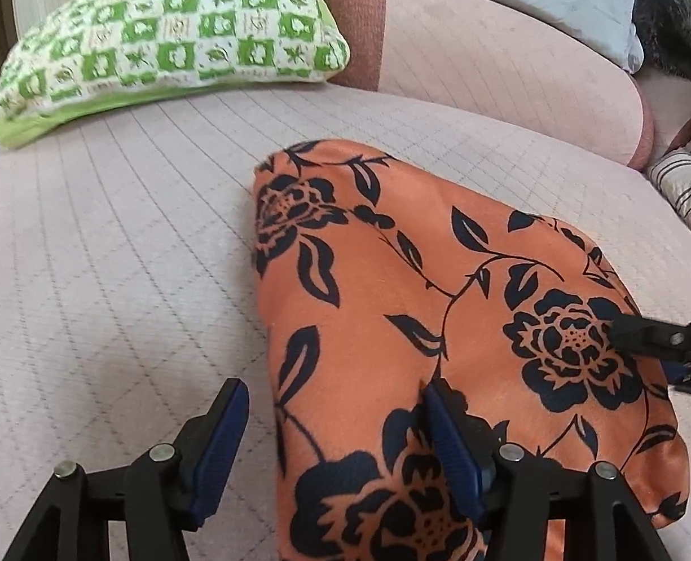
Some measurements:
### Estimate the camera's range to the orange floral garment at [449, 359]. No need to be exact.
approximately 143 mm

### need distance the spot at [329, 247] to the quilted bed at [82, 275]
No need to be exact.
approximately 192 mm

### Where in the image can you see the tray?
no tray in this image

